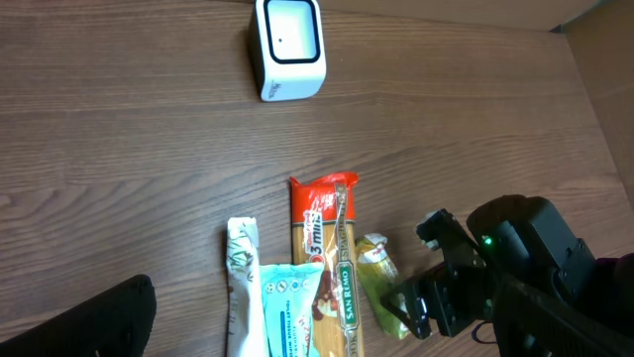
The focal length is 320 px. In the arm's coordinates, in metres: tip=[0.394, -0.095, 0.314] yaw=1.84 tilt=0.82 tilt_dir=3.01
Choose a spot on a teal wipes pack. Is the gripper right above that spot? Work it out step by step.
Teal wipes pack: at (289, 281)
Where the gripper would land: (210, 275)
Gap right in the image ≈ 0.086 m
Gap up in the image ≈ -0.005 m
Image right, in the arm's axes = (cos(yaw), sin(yaw)) = (cos(1.84), sin(1.84)) = (-0.266, 0.964)
Image up, in the arm's axes = (-sin(yaw), cos(yaw)) = (-0.964, -0.266)
Move = gap right × image right + gap up × image up = 0.086 × (-0.266, 0.964) + (-0.005) × (-0.964, -0.266) = (-0.018, 0.084) m
Target = tip + move = (0.394, -0.095) + (-0.018, 0.084) = (0.376, -0.011) m
Distance to move = √((-0.018)² + 0.084²) = 0.086 m
Lined up (within 0.02 m)? 0.086 ≥ 0.02, so no
